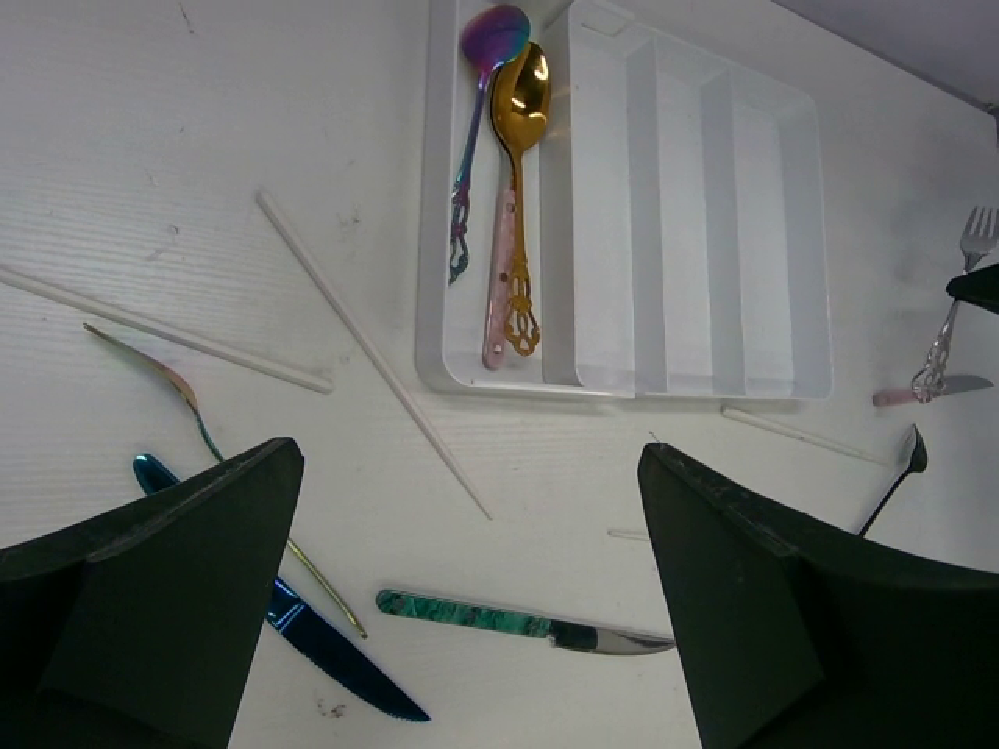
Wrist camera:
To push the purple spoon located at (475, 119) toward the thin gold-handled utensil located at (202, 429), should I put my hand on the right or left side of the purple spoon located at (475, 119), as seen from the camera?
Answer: right
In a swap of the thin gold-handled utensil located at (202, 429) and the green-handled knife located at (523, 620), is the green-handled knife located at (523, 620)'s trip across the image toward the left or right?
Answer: left
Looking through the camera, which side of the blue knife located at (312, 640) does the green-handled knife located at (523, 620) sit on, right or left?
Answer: right
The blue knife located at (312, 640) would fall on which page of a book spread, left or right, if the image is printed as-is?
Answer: left
